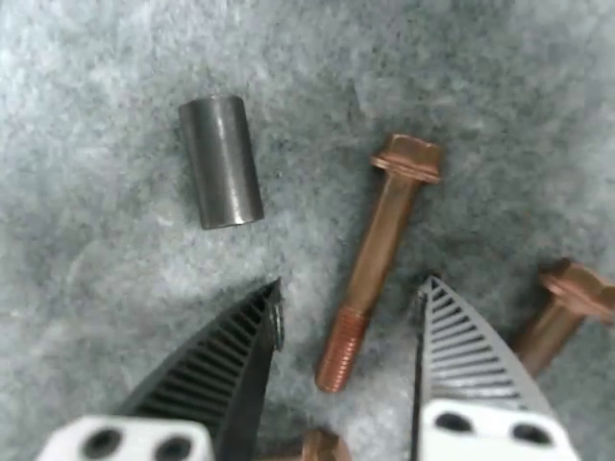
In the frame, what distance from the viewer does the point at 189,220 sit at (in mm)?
127

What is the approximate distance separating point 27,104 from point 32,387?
0.090 meters

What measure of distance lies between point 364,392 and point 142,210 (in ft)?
0.275

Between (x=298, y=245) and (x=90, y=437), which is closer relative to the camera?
(x=90, y=437)

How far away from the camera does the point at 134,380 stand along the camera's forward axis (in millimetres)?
136

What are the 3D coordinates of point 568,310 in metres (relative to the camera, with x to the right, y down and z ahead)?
(0.062, 0.019, 0.104)

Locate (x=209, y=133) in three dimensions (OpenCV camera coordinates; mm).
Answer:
(-25, -25, 110)

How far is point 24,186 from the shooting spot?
0.134 metres

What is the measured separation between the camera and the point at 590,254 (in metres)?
0.111

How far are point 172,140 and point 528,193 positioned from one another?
3.85 inches

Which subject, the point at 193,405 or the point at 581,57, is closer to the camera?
the point at 193,405

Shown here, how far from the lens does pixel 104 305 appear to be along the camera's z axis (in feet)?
0.440

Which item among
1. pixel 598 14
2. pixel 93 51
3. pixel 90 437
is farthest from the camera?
pixel 93 51

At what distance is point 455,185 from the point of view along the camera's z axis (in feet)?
0.374

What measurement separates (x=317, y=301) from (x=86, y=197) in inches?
2.99

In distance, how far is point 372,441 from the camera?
0.126 metres

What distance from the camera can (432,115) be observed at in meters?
0.113

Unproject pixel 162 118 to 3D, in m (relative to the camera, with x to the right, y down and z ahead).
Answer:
(-0.042, -0.032, 0.125)

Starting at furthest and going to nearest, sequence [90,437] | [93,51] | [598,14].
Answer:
[93,51]
[598,14]
[90,437]

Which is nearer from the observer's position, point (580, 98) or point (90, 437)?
point (90, 437)

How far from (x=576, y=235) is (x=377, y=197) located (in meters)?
0.051

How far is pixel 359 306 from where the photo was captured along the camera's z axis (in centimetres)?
11.4

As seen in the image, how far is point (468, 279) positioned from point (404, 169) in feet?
0.120
